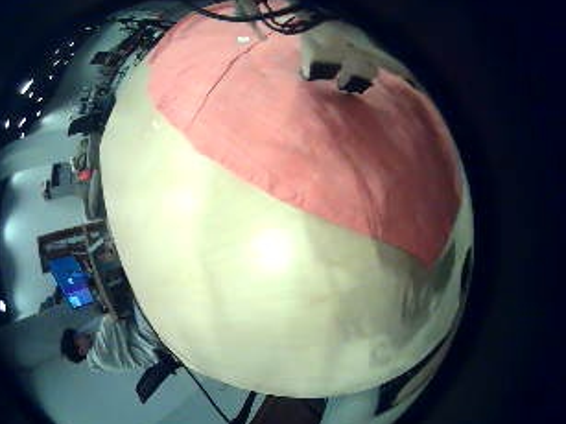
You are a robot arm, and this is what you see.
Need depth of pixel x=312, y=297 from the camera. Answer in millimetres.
Roughly 90 mm from the viewpoint.
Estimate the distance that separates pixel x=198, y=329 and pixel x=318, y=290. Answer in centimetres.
Just about 16 cm.
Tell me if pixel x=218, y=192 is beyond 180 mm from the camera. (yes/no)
No
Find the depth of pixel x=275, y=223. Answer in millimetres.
92 mm or so.
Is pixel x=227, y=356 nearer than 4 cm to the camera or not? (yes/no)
No
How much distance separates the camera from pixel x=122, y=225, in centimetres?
Its depth is about 14 cm.
